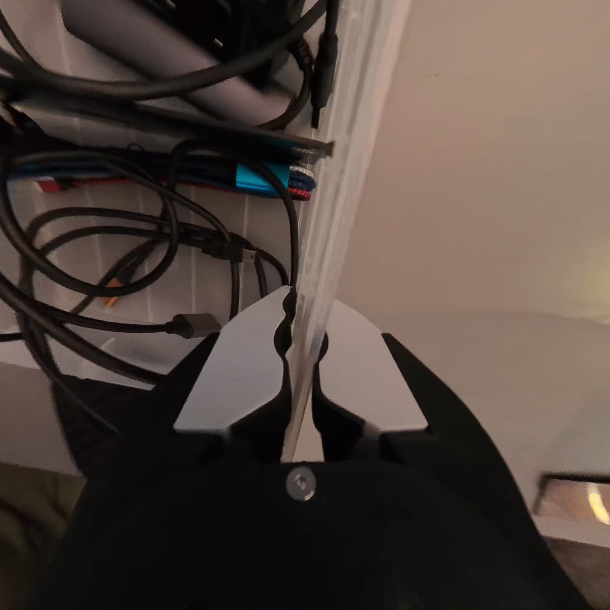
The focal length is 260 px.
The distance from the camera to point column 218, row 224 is 15 centimeters.
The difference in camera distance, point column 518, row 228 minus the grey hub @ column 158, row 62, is 4 centimeters.
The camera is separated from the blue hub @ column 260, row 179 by 13 centimeters.
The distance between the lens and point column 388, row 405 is 7 centimeters.
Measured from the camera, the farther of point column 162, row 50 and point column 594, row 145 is point column 594, row 145.
